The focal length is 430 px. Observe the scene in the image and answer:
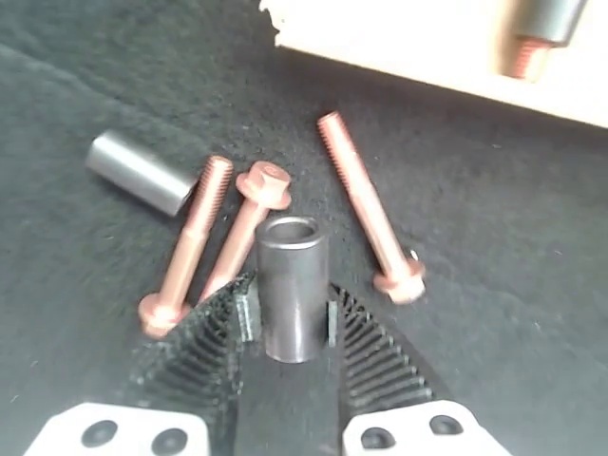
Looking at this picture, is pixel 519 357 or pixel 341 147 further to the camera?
pixel 519 357

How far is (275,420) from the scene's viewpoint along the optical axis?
0.21m

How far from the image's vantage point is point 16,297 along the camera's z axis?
0.629 ft

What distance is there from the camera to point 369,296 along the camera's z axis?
18.8 cm

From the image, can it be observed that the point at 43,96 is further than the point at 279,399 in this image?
No

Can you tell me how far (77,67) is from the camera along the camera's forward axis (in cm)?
15.6

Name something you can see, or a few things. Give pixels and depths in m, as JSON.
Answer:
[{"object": "loose sleeve", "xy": [138, 171], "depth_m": 0.153}, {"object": "dark steel sleeve", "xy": [290, 286], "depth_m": 0.118}]

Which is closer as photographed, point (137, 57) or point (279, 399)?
point (137, 57)

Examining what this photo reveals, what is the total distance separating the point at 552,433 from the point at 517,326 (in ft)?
0.23

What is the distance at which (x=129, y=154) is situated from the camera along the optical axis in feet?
0.50

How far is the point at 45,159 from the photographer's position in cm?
16.9

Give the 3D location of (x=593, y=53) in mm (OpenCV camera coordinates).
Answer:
(102, -59, 150)

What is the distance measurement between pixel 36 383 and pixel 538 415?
0.24 m

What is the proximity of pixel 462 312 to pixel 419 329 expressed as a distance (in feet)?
0.07

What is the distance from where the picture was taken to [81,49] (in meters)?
0.15

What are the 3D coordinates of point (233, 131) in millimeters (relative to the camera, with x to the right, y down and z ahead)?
(-26, -34, 163)

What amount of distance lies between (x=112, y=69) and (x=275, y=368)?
0.14m

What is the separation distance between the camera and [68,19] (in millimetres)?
151
